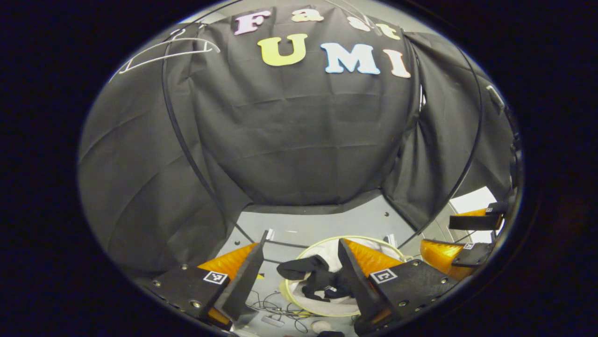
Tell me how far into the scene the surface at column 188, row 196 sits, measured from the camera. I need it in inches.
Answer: ~27.9 in
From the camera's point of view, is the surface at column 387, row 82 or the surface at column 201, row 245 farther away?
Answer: The surface at column 201, row 245
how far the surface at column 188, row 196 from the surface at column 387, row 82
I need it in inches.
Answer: ~57.3 in
